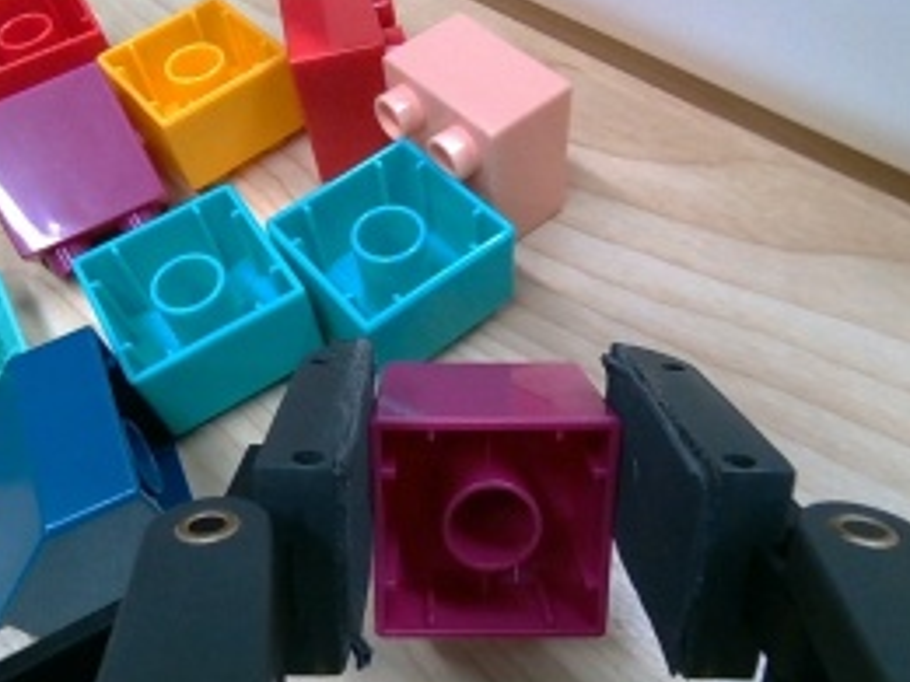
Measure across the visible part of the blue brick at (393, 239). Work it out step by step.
Actual size ≈ 3.6 cm
Edge pixels: (353, 172), (454, 340)
Size in the image = √((454 - 353)² + (340 - 172)²) = 196 px
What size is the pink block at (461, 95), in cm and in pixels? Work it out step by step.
Actual size ≈ 3.9 cm
Edge pixels: (399, 48), (564, 173)
Size in the image = √((564 - 399)² + (173 - 48)²) = 207 px
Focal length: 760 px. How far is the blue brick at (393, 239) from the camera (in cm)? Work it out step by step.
Depth = focal length · actual size / size in the image = 760 · 3.6 / 196 = 14.0 cm
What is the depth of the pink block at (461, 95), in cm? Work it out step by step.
Depth = focal length · actual size / size in the image = 760 · 3.9 / 207 = 14.3 cm
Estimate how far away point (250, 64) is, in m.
0.169
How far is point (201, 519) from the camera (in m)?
0.071
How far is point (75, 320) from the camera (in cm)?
15.7
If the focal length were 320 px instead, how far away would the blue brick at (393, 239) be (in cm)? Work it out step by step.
Depth = focal length · actual size / size in the image = 320 · 3.6 / 196 = 5.9 cm
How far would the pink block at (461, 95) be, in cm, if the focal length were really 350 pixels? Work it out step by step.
Depth = focal length · actual size / size in the image = 350 · 3.9 / 207 = 6.6 cm
